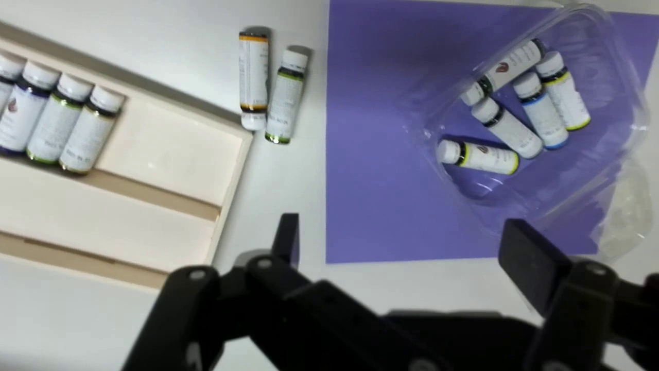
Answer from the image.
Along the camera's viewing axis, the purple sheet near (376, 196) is 393mm out.
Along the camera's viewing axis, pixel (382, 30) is 338mm out.
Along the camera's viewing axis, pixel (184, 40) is 320mm out.
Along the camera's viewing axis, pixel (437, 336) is 88mm out.
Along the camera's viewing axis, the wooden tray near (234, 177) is 358mm out.
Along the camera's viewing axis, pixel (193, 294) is 98mm out.
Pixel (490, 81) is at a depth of 343mm.
